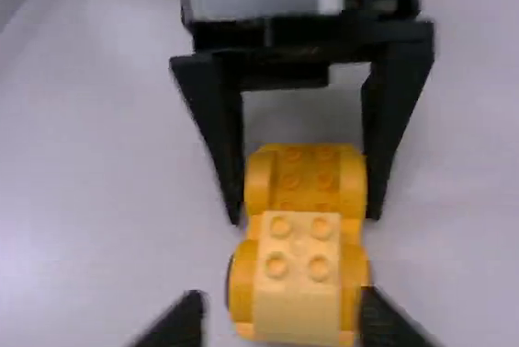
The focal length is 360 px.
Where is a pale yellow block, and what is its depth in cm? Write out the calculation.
Pixel: (297, 287)
Edges: (301, 343), (305, 213)
Apparent size = sqrt((305 - 301)^2 + (343 - 213)^2) = 130 px
Actual size ≈ 4.8 cm
Depth = focal length * actual size / apparent size = 360 * 4.8 / 130 = 13.3 cm
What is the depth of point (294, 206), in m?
0.163
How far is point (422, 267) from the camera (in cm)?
16.6
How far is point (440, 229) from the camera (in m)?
0.174
